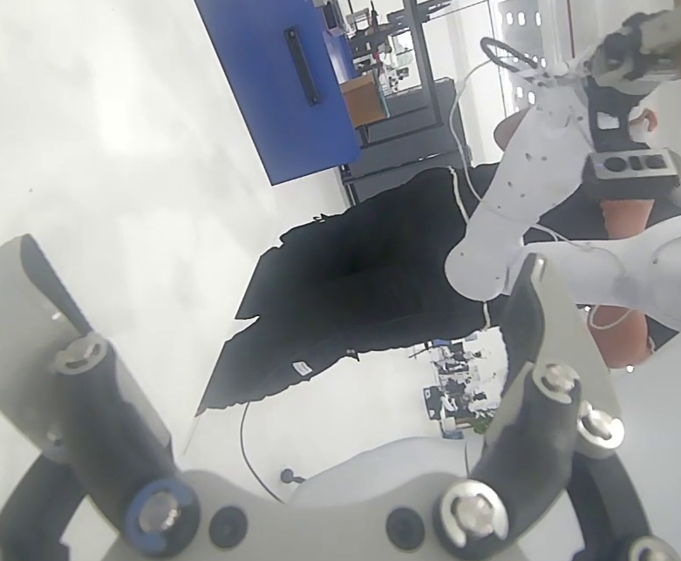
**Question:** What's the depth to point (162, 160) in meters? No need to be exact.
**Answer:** approximately 0.41m

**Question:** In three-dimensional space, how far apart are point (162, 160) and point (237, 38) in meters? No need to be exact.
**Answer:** approximately 0.42m

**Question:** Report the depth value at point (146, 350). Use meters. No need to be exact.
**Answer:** approximately 0.33m

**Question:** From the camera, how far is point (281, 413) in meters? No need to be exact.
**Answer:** approximately 2.20m

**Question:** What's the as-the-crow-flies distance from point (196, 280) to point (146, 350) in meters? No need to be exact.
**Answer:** approximately 0.11m

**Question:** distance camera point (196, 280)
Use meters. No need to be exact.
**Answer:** approximately 0.43m

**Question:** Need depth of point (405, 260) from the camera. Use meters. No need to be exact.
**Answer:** approximately 0.99m

